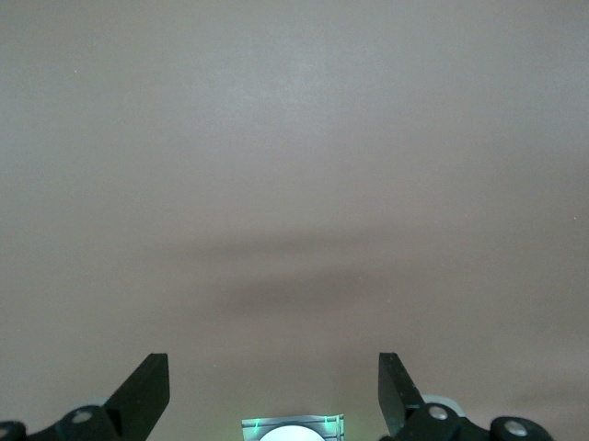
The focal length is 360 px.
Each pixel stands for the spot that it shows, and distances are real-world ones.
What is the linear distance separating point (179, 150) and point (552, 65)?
0.595 meters

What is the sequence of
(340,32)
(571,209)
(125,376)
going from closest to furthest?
(340,32)
(571,209)
(125,376)

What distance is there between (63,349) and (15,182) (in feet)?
0.989

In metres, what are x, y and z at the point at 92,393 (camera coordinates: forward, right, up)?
(0.654, -0.379, -0.314)

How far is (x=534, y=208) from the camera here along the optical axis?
0.597 metres

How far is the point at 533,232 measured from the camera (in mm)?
606

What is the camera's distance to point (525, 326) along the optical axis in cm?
64.5

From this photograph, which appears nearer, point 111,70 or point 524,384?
point 111,70

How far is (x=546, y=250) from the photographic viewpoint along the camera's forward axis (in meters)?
0.614

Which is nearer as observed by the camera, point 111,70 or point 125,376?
point 111,70

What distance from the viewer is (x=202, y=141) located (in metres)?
0.560

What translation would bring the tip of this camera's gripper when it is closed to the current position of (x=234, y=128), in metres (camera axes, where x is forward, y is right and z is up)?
(0.393, -0.088, 0.213)

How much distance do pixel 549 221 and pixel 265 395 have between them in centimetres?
59.1

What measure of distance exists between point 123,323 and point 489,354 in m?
0.665

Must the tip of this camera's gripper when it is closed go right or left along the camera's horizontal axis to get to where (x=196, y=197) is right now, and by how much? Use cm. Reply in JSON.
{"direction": "left", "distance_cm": 15.4}

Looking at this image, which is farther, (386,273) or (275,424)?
(275,424)

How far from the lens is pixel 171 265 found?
0.604 m

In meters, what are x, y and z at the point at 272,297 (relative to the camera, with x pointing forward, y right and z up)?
(0.621, -0.043, -0.127)

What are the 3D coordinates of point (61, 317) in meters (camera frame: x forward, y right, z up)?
(0.619, -0.414, -0.163)

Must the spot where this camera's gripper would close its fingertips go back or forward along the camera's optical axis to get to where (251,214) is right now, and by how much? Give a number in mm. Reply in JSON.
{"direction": "forward", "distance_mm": 424}

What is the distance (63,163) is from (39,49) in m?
0.167

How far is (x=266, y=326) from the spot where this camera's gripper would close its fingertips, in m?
0.486

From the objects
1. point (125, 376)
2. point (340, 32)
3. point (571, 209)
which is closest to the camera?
point (340, 32)

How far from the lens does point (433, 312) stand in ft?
2.083

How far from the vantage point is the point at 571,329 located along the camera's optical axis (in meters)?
0.649

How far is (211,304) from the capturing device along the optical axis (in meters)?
0.621

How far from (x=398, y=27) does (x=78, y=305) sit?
693 millimetres
